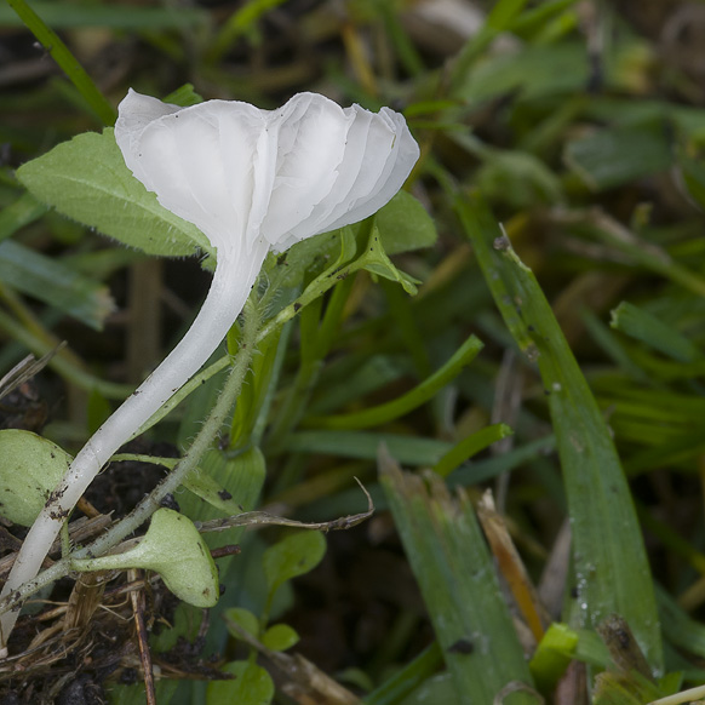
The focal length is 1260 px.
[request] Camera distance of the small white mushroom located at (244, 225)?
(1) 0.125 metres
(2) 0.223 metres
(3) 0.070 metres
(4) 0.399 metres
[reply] 3
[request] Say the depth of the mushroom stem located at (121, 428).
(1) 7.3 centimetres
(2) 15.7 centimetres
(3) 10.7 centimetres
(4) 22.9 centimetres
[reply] 1
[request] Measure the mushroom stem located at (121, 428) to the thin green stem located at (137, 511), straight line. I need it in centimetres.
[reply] 0.6 centimetres
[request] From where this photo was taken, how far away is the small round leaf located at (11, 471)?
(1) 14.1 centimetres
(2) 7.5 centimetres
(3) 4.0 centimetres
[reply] 2
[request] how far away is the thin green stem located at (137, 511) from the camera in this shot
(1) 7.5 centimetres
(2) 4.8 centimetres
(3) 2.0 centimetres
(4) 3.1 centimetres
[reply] 1
